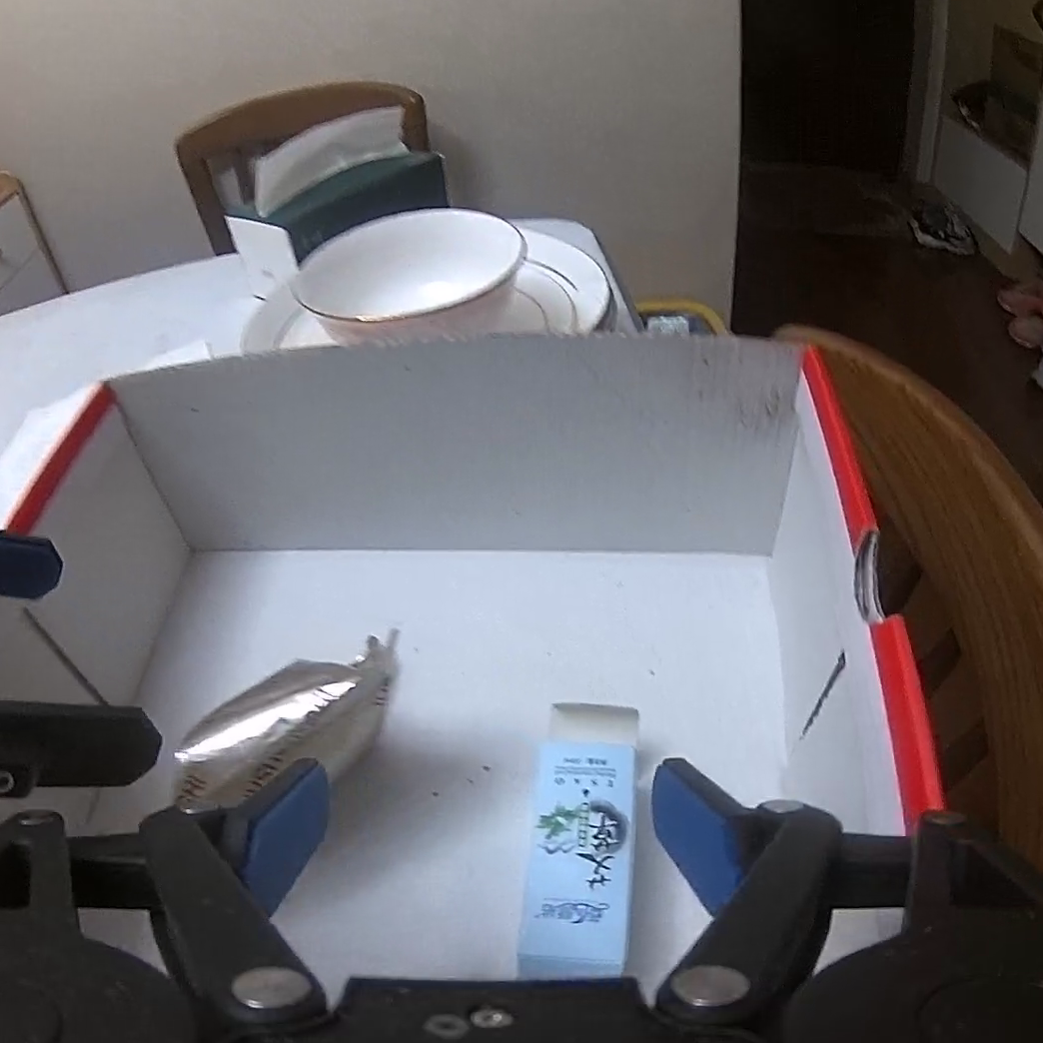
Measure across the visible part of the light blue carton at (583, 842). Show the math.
True span ≈ 3.1 cm
Opposite edges: (530, 838), (633, 847)
Apparent span = √((633 - 530)² + (847 - 838)²) = 103 px
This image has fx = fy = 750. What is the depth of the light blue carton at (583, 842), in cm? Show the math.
Depth = focal length × true span / apparent span = 750 × 3.1 / 103 = 22.6 cm
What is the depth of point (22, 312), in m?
0.627
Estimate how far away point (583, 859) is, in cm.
20.8
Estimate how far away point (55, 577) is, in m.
0.177
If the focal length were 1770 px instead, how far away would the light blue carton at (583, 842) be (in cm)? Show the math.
Depth = focal length × true span / apparent span = 1770 × 3.1 / 103 = 53.3 cm
